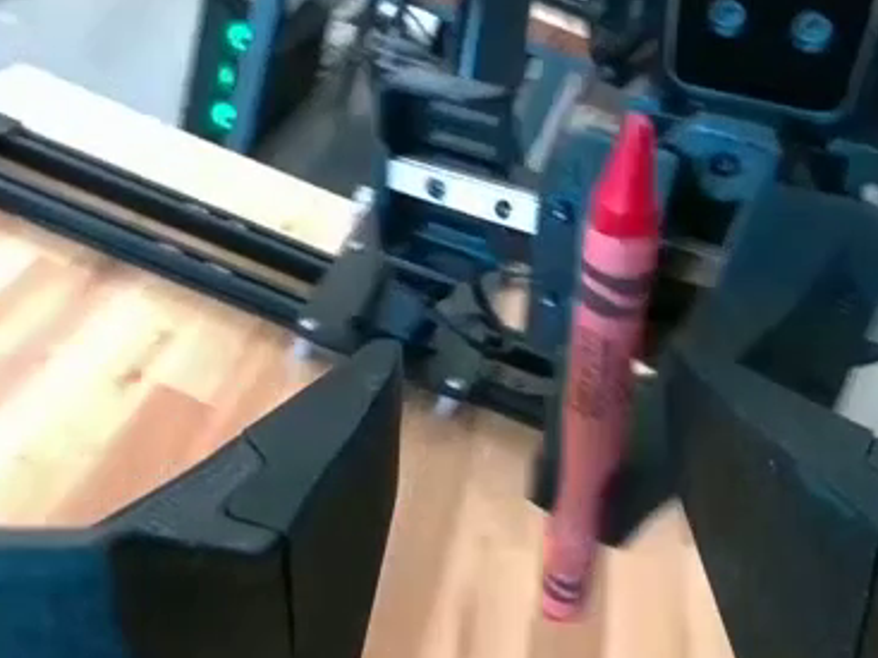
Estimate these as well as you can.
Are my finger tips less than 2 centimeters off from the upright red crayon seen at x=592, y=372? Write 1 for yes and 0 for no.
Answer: 1
